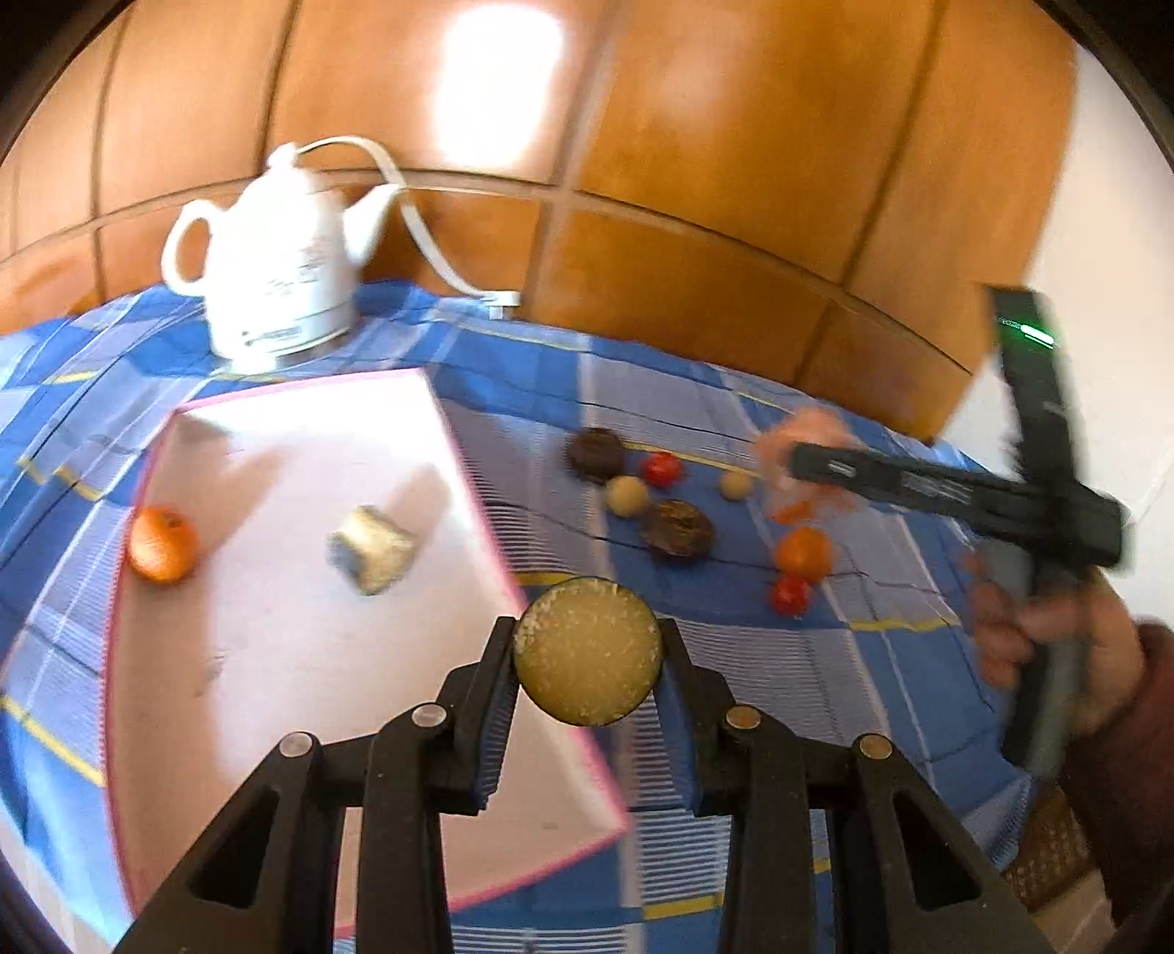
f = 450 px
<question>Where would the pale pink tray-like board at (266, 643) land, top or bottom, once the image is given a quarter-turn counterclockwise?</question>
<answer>Bottom</answer>
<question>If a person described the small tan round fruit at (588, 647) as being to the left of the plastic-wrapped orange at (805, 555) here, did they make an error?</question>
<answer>No</answer>
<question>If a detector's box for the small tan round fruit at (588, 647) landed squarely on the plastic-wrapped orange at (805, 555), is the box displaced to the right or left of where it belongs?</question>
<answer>Right</answer>
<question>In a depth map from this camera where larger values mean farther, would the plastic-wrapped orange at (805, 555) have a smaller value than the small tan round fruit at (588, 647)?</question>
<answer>No</answer>
